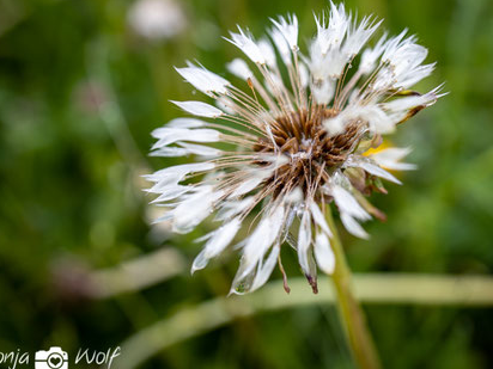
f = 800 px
The curved stem seen at <370, 295> and the brown flower center: which is further from the camera?
1) the brown flower center 2) the curved stem
2
How far is the curved stem seen at <370, 295> away from the brown flower center seen at <306, 148>?
1) 5.4 centimeters 2) 8.5 centimeters
1
Quick one: depth of the white dandelion seed seen at <288, 142>?
1) 33.5 centimeters 2) 18.7 centimeters 3) 10.5 centimeters
3
